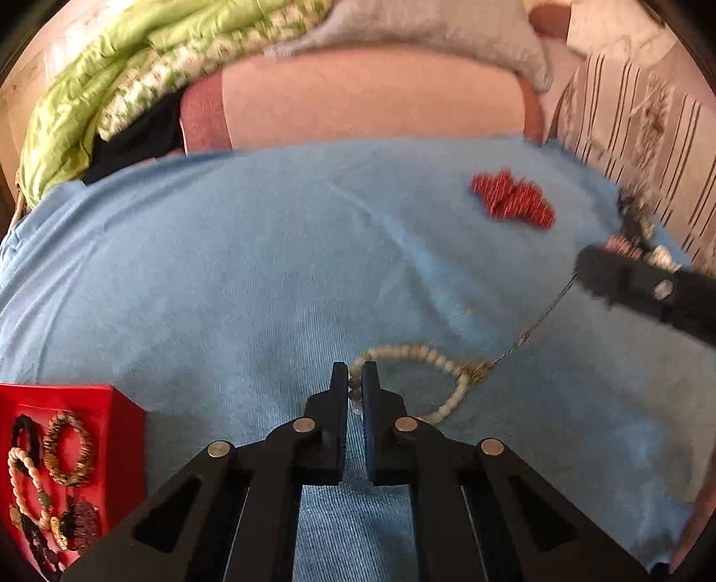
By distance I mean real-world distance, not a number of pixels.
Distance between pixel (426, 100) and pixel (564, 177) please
About 29.2 centimeters, straight-line.
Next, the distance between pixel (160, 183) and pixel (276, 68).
About 27.0 centimeters.
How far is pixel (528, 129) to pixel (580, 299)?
It's about 53.6 centimeters.
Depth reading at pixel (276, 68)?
Roughly 34.1 centimeters from the viewpoint.
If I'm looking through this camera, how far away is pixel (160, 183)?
The camera is 31.0 centimeters from pixel (160, 183).
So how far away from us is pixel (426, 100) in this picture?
It's 42.1 centimeters away.
